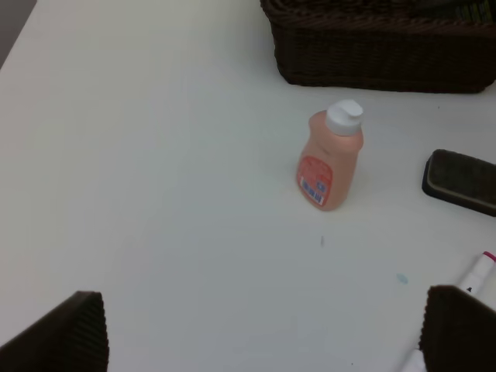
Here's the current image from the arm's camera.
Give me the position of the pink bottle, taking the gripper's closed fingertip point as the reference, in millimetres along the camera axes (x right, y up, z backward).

(59, 52, -258)

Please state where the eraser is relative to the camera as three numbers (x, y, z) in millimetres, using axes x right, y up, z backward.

(197, 8, -448)

